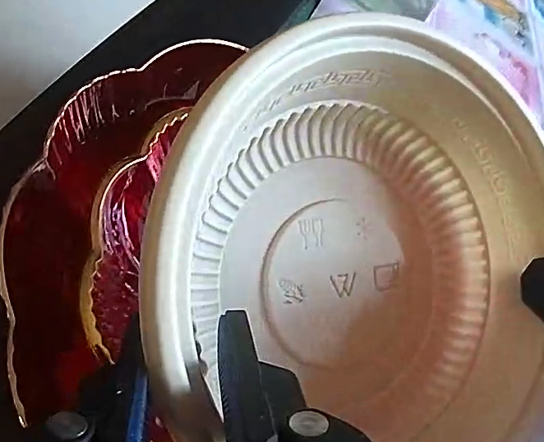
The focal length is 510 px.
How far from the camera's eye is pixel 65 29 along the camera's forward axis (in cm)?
121.7

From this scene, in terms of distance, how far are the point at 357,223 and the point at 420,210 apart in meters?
0.024

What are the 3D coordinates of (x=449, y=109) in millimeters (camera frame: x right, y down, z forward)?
(59, -35, 156)

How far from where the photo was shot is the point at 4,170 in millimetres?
179

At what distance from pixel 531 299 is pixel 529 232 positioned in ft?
0.076

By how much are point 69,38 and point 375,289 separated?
1.288m

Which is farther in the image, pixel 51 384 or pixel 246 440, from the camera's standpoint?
pixel 51 384

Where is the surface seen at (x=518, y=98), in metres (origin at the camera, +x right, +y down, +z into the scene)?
(0.083, -0.038, 0.150)

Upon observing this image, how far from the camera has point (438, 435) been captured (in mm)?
152

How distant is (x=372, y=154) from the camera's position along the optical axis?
164 mm

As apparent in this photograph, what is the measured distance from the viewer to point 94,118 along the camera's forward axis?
0.498ft

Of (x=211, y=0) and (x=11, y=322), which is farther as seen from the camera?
(x=211, y=0)

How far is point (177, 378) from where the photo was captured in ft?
0.332

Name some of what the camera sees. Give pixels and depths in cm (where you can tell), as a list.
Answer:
- cream bowl [361, 232]: 16.3 cm
- red scalloped glass plate [62, 232]

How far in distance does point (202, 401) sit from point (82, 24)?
4.525 feet

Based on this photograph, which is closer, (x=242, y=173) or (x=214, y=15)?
(x=242, y=173)

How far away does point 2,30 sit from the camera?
3.712 feet

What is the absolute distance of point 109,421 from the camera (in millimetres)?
79
